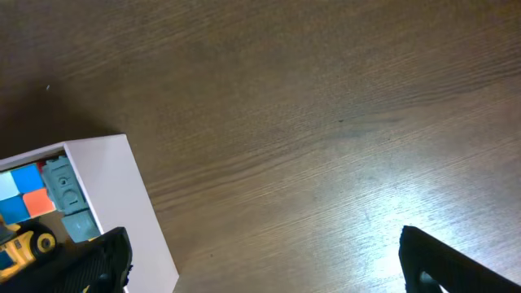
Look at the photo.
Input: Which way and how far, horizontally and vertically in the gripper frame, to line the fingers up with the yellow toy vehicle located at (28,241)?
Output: 9.6 in to the left, then 5.3 in down
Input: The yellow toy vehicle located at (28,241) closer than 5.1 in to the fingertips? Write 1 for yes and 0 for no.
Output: 0
